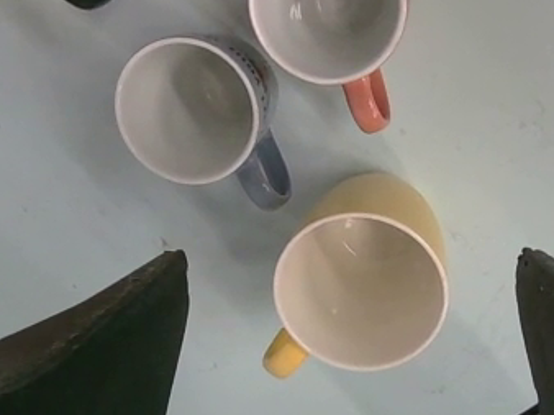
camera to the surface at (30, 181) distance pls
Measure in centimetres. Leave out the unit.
43.5
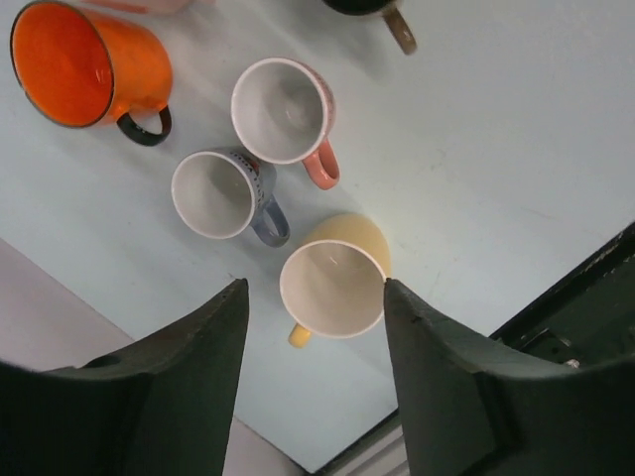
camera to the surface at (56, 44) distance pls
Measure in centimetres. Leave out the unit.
31.3
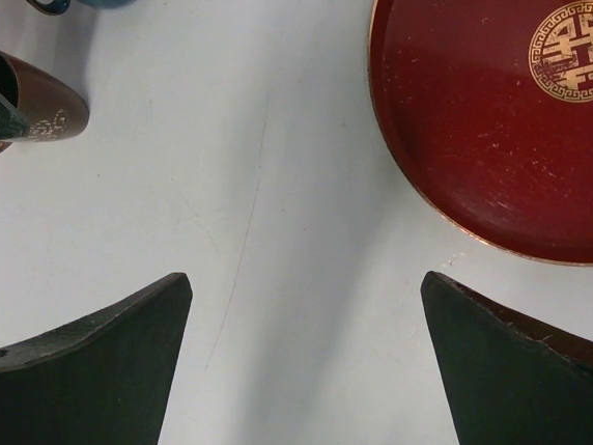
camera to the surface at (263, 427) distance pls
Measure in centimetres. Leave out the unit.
36.7
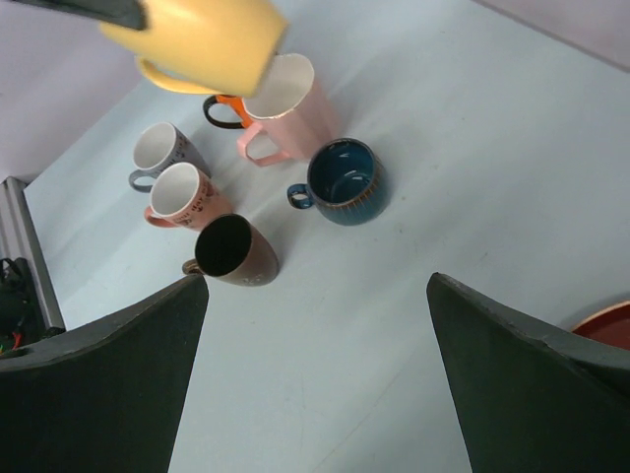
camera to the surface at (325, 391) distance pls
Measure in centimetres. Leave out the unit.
38.0
